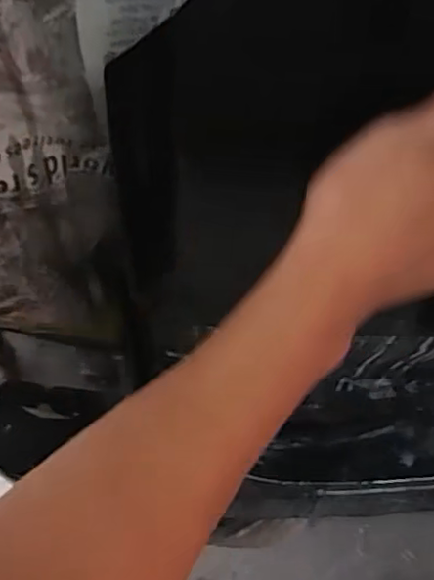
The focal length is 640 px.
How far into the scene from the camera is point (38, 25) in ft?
1.081

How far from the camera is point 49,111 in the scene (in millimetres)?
346

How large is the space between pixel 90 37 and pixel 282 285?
0.166 m

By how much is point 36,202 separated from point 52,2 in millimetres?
105

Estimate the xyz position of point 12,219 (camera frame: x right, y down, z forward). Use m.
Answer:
(-0.118, -0.038, 0.392)

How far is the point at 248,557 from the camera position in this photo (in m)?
1.168

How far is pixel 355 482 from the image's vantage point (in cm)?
60.9

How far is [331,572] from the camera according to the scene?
1.131m

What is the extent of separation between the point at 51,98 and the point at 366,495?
0.464 meters

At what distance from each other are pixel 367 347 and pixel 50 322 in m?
0.244

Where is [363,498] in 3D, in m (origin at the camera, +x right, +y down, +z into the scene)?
(0.148, 0.211, 0.618)

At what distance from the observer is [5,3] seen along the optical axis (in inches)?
12.39

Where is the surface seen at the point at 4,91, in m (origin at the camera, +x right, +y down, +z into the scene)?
(-0.101, -0.092, 0.334)

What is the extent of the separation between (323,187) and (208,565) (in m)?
1.050

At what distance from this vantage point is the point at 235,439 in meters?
0.267

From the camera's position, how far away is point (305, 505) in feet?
2.060

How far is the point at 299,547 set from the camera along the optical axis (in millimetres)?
1162
